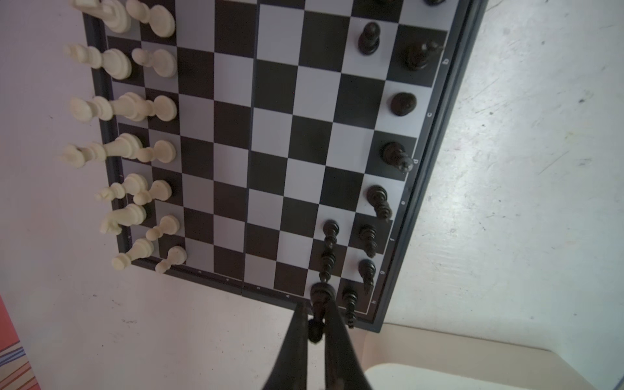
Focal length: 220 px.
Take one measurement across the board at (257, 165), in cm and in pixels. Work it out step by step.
Physical span: about 25.2 cm
Edge pixels: (106, 165), (432, 165)
Apparent span = 432 - 106 = 326 px
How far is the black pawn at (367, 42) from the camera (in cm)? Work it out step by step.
Physical span: about 1.7 cm
Edge pixels: (366, 55), (371, 22)
Apparent span = sqrt((371 - 366)^2 + (55 - 22)^2) = 33 px
Distance from the camera = focal length * physical span / apparent span = 220 * 1.7 / 33 = 11.3 cm
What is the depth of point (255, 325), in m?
0.237
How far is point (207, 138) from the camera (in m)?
0.160
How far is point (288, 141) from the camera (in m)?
0.151
